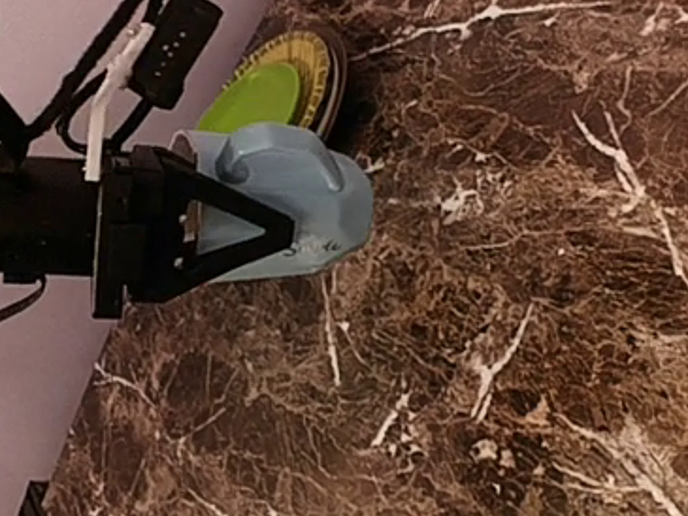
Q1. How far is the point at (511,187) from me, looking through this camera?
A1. 0.384 m

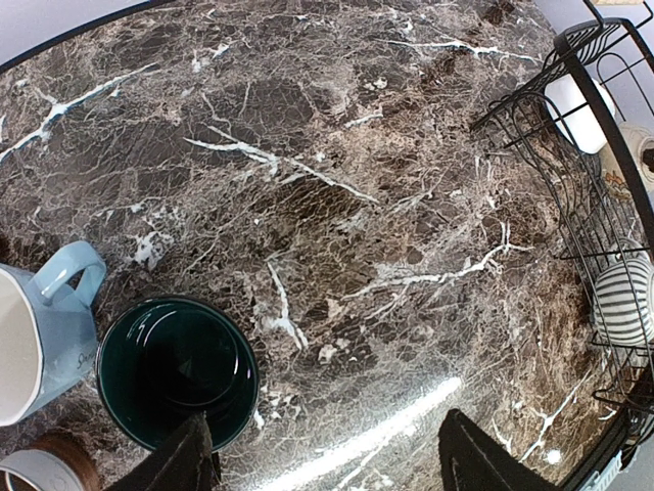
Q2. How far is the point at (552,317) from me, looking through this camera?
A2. 0.331 m

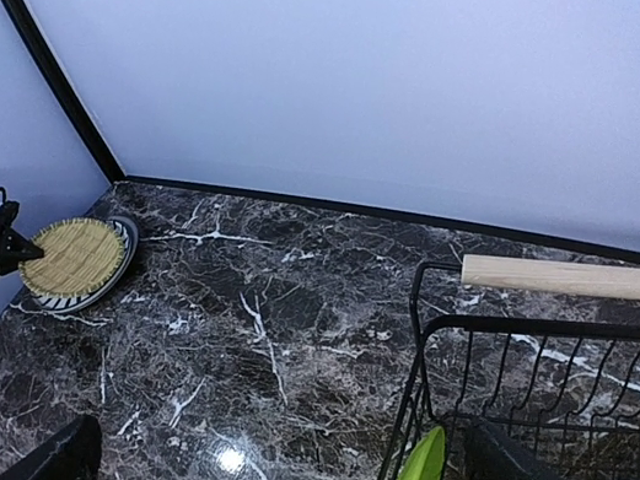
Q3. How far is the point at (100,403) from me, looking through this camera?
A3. 0.451 m

